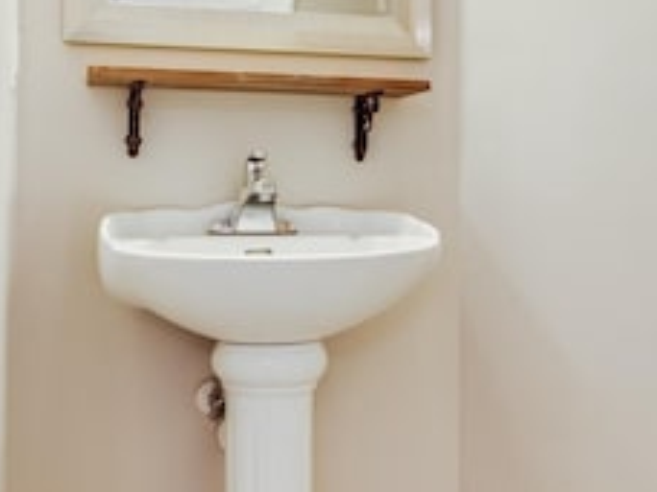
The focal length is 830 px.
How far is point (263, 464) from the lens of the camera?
55.3 inches

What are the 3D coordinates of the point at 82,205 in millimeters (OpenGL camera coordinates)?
(-475, 79, -1567)

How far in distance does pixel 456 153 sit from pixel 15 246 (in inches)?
35.7

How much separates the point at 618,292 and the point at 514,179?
0.30 m

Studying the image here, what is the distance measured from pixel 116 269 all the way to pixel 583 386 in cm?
94

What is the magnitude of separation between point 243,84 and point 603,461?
3.30ft

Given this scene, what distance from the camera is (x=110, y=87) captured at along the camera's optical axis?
5.15ft

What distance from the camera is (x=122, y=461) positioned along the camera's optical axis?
1620 mm

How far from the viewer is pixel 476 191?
5.75ft

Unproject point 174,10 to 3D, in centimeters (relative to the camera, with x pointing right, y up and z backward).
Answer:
(-30, 46, -159)

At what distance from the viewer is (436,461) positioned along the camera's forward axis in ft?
5.89

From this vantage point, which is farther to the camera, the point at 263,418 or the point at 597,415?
the point at 597,415

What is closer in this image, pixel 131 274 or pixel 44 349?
pixel 131 274

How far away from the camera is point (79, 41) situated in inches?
60.7

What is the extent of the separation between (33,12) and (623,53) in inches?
44.2

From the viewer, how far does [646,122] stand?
5.19ft

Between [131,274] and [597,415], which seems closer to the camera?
[131,274]

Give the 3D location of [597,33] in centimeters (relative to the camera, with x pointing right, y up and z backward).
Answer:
(52, 42, -162)

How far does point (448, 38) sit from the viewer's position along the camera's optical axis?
1.76 meters

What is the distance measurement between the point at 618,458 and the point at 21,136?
4.23 feet

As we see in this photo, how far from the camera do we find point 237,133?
65.1 inches
